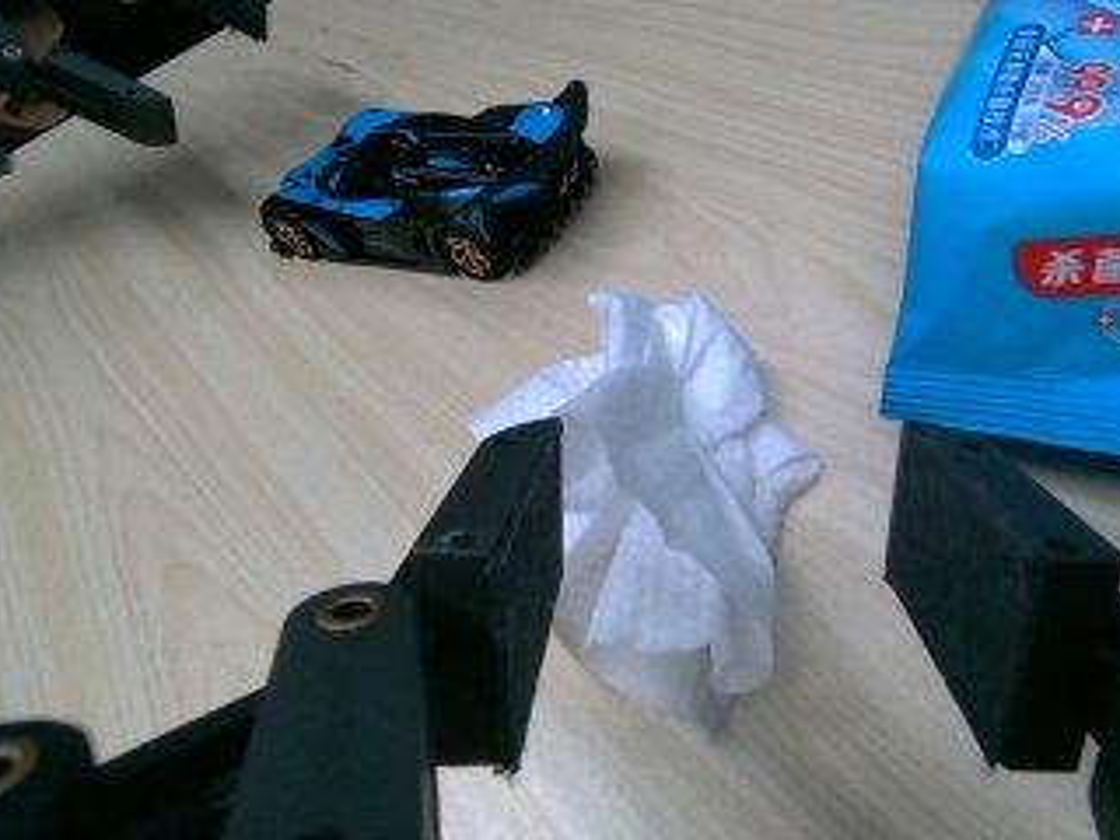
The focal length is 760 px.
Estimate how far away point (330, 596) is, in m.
0.069
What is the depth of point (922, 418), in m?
0.154
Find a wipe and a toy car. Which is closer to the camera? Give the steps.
Wipe: pixel (687, 470), depth ≈ 15.6 cm
Toy car: pixel (446, 194), depth ≈ 24.7 cm
Depths: 15.6 < 24.7
Closer: wipe
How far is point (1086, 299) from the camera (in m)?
0.134
